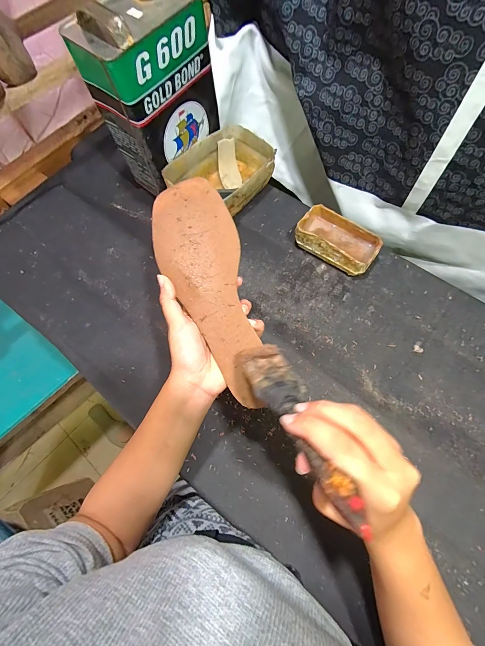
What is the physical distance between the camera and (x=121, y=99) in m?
0.395

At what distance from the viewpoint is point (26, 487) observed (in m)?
1.154

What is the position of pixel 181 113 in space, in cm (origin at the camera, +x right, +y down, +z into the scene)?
(-9.4, -32.3, 47.1)

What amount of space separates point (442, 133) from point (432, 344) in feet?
1.038

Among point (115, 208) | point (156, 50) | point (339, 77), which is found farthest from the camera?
point (115, 208)

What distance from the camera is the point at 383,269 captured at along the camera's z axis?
49.5cm

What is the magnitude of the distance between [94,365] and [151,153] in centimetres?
33.7

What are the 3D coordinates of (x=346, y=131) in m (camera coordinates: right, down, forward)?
(0.189, -0.350, 0.558)

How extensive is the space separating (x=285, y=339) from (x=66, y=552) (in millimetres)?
343

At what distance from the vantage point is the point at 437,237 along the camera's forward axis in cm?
61.1

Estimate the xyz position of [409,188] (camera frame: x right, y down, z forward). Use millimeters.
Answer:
(302, -244, 552)

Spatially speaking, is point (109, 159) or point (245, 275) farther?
point (109, 159)

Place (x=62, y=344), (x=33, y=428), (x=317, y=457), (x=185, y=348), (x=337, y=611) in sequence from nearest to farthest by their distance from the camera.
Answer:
(x=317, y=457) < (x=185, y=348) < (x=337, y=611) < (x=62, y=344) < (x=33, y=428)

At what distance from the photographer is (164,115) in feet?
1.471

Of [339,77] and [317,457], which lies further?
[339,77]

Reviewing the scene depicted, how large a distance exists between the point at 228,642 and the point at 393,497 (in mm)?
136

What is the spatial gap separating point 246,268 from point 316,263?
12.2 cm

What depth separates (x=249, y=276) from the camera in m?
0.538

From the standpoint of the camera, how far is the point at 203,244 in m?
0.314

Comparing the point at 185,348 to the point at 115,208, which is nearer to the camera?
the point at 185,348

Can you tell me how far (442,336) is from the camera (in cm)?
44.9

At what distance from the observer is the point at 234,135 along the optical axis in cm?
55.4

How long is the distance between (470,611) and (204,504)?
1.027 ft
